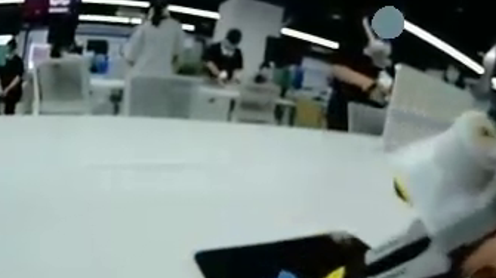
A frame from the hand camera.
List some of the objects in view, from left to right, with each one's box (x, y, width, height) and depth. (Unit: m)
- white office chair: [34, 56, 58, 58]; 1.590 m
- black monitor: [47, 15, 31, 34]; 1.995 m
- white office chair: [123, 75, 75, 43]; 1.680 m
- white office chair: [232, 83, 48, 41]; 3.553 m
- white office chair: [348, 102, 38, 34]; 1.777 m
- white office chair: [383, 64, 92, 88]; 1.316 m

